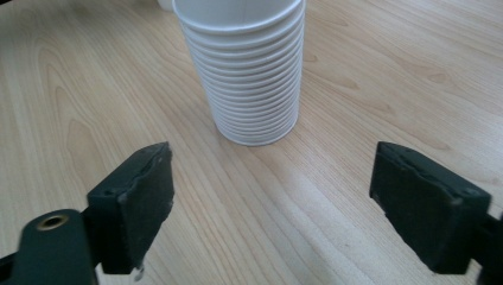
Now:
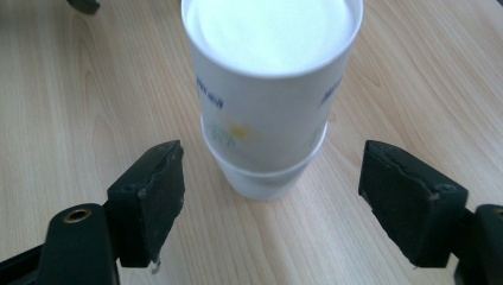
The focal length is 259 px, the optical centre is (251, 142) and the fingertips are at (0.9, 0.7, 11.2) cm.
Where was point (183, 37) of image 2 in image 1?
[150, 38]
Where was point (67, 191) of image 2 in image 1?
[40, 198]
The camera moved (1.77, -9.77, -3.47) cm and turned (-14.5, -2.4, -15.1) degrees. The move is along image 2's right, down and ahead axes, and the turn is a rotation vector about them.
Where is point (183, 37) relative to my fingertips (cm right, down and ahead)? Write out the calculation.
Same point in image 1: (150, 38)
Lens distortion: small
Corrected for the turn = (150, 38) rotated by (14.5, 2.4, 15.1) degrees = (191, -72)
Shift in y = -72 − 37 = -109 px
Pixels from centre = -72 − 142 = -214 px
Depth = (focal length × move down − pixels from centre × move ahead) ÷ shift = (259 × (-9.77) − (-214) × (-3.47)) ÷ (-109) = (-2530.43 − 742.58) ÷ (-109) = -3273.01 ÷ (-109) = 30.0 cm
Right of the camera = (x − centre x) × depth ÷ focal length = (183 − 251) × 30.0 ÷ 259 = -7.9 cm
Down from the camera = (y − centre y) × depth ÷ focal length = (37 − 142) × 30.0 ÷ 259 = -12.2 cm
Offset = (right, down, depth) − fingertips = (-7.9, -12.2, 30.0) − (0.9, 0.7, 11.2) = (-8.8, -12.9, 18.8) cm
Would closing now pinch that exact spot? no
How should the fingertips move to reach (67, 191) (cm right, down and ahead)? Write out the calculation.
Same point in image 1: (40, 198)
Lens distortion: small
Corrected for the turn = (40, 198) rotated by (14.5, 2.4, 15.1) degrees = (58, 78)
Shift in y = 78 − 191 = -113 px
Pixels from centre = 78 − 142 = -64 px
Depth = (focal length × move down − pixels from centre × move ahead) ÷ shift = (259 × (-9.77) − (-64) × (-3.47)) ÷ (-113) = (-2530.43 − 222.08) ÷ (-113) = -2752.51 ÷ (-113) = 24.4 cm
Right of the camera ≈ -17.6 cm
Down from the camera ≈ 4.7 cm
Offset = (right, down, depth) − fingertips = (-17.6, 4.7, 24.4) − (0.9, 0.7, 11.2) = (-18.5, 4.0, 13.2) cm
Would closing now pinch that exact spot? no
